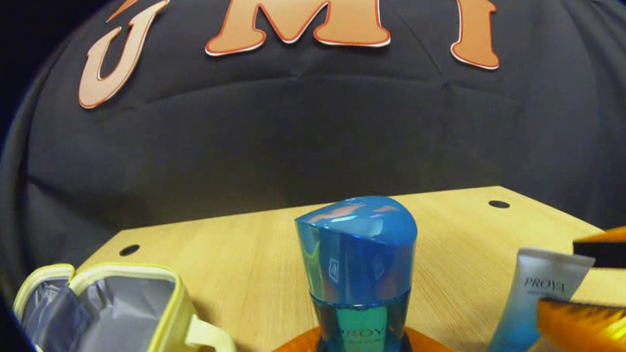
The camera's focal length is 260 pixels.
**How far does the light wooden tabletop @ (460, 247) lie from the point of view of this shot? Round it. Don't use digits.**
twelve inches

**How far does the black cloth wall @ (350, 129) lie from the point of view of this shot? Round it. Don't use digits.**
twenty inches

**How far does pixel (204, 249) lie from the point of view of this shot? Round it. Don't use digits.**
sixteen inches

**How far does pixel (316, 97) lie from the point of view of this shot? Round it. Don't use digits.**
nineteen inches

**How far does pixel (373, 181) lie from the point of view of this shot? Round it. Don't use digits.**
twenty-two inches

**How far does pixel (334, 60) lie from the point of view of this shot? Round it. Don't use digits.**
eighteen inches

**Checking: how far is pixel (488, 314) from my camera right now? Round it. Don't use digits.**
seven inches

